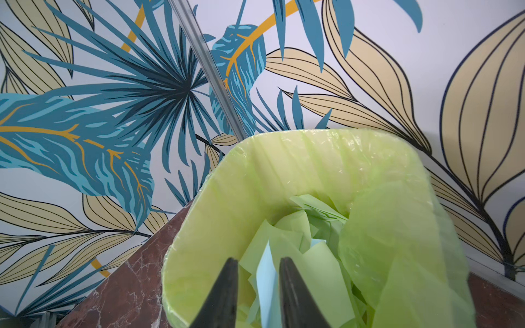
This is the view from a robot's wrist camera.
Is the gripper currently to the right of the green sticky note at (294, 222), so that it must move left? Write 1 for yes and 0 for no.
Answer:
0
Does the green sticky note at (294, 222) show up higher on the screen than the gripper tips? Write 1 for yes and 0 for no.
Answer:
1.
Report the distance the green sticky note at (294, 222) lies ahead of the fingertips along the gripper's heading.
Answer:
6.6 inches ahead.
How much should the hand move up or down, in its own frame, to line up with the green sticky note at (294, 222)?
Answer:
Move the gripper 5.2 inches down.
